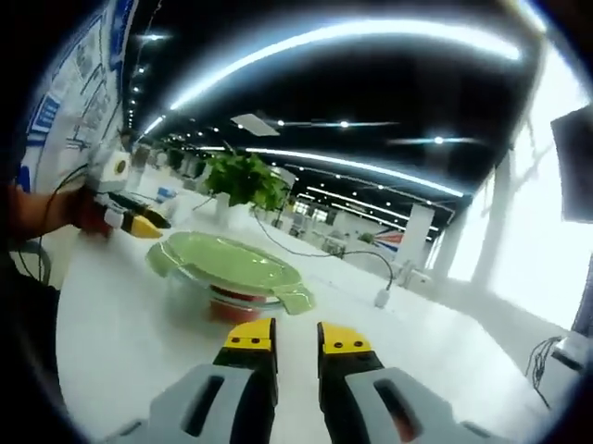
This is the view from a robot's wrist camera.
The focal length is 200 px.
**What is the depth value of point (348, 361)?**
Roughly 6.6 cm.

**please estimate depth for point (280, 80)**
Roughly 250.3 cm.

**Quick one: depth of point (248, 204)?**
Roughly 78.6 cm.

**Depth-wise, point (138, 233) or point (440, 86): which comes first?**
Point (138, 233).

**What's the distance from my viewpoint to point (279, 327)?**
Roughly 24.1 cm.

